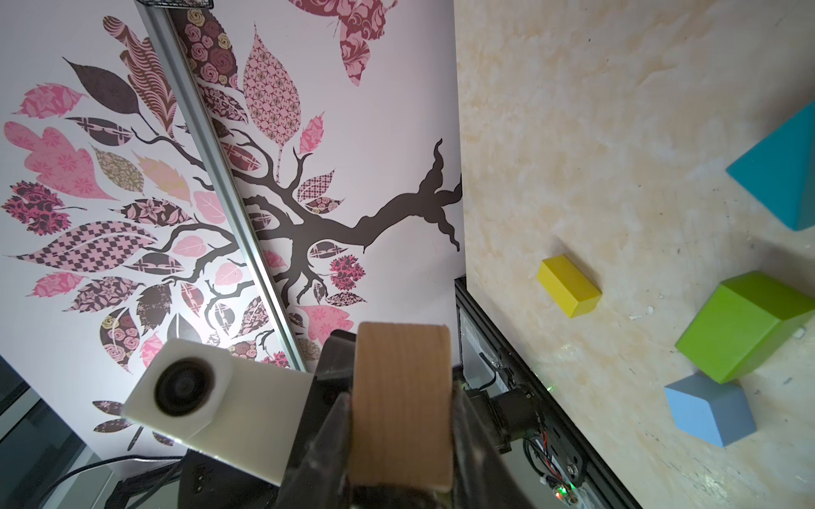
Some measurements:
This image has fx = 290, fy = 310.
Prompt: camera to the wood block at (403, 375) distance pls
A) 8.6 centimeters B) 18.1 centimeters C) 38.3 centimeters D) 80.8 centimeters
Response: A

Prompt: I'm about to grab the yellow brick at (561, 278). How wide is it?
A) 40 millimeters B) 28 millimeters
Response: A

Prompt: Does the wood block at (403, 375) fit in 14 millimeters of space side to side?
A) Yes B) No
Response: B

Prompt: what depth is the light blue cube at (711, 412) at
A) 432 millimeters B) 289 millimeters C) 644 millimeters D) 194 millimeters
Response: D

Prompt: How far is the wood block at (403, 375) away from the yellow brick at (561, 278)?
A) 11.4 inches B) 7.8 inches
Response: A

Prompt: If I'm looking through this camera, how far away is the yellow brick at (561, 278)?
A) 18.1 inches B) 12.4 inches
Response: B

